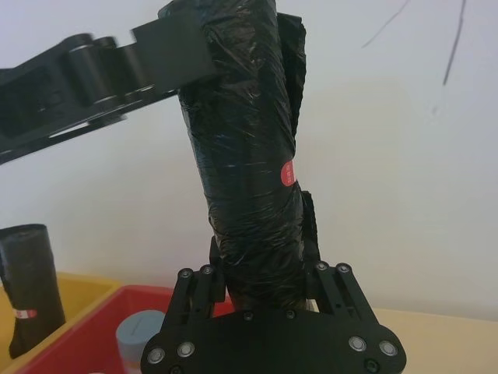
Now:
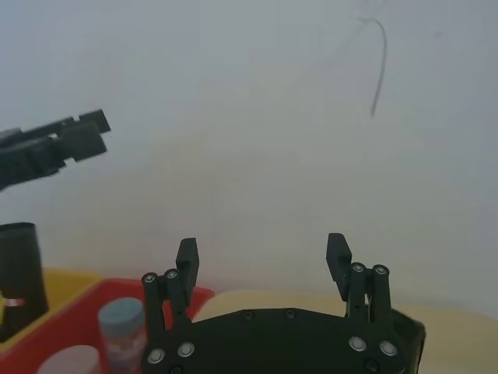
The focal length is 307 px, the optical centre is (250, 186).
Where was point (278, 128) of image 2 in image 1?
[324, 109]
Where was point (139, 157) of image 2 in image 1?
[161, 148]
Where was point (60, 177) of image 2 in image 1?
[77, 173]
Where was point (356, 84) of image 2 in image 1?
[427, 47]
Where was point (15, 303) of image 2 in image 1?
[26, 315]
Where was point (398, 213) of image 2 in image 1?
[481, 210]
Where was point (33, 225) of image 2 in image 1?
[44, 227]
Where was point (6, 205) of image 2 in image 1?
[24, 205]
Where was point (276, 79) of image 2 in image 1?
[322, 47]
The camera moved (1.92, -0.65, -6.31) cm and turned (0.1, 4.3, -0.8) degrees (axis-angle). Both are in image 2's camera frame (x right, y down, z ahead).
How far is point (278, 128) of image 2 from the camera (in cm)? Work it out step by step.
Match in image 1: (324, 109)
Lens distortion: small
With the camera's turn undone = (324, 109) rotated by (-0.1, -4.3, 0.8) degrees = (301, 112)
Disparity in x = 301 - 278 = 23 px
Pixels from centre = 301 - 250 = 51 px
Depth = (focal length * move right - pixels from centre * move ahead) / disparity = (307 * 1.92 - 51 * (-6.31)) / 23 = (589.44 - (-321.81)) / 23 = 911.25 / 23 = 39.6 cm
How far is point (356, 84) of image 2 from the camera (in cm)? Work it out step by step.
Match in image 1: (427, 47)
Lens distortion: small
With the camera's turn undone = (427, 47) rotated by (-0.1, -4.3, 0.8) degrees = (399, 55)
Disparity in x = 399 - 356 = 43 px
Pixels from centre = 399 - 250 = 149 px
Depth = (focal length * move right - pixels from centre * move ahead) / disparity = (307 * 1.92 - 149 * (-6.31)) / 43 = (589.44 - (-940.19)) / 43 = 1529.63 / 43 = 35.6 cm
